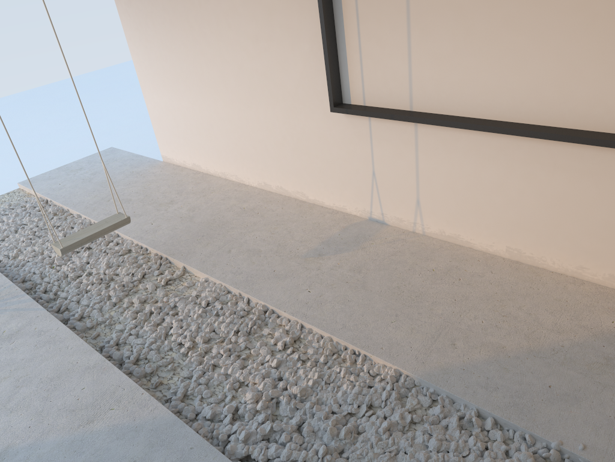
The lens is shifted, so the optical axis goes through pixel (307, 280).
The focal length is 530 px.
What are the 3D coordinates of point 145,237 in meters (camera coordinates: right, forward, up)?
(-1.19, 3.90, 0.32)

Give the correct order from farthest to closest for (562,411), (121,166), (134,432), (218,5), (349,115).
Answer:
1. (121,166)
2. (218,5)
3. (349,115)
4. (134,432)
5. (562,411)

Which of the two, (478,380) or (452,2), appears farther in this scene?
(452,2)

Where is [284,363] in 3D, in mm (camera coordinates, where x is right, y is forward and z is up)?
(-110, 2588, -402)

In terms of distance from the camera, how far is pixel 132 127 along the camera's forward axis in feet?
30.2

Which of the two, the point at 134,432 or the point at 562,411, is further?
the point at 134,432

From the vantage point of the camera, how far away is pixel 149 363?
2768 millimetres

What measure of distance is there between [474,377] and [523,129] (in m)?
1.18

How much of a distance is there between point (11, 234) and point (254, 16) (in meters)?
2.65

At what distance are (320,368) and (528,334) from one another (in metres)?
0.98

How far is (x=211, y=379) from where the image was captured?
2.56 metres

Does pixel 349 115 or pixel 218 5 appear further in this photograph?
pixel 218 5

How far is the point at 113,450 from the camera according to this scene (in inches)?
85.0

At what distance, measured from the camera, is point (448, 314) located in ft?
8.77

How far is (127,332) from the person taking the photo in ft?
9.78

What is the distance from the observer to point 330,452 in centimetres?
209

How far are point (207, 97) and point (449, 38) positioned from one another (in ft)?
7.37

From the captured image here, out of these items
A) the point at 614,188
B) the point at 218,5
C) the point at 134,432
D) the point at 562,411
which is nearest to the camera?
the point at 562,411

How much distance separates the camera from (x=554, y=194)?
264cm

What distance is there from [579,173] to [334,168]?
5.26 feet

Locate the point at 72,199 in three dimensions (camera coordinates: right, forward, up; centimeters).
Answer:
(-211, 476, 73)

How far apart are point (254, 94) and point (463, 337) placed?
2377mm

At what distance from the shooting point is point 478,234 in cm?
308
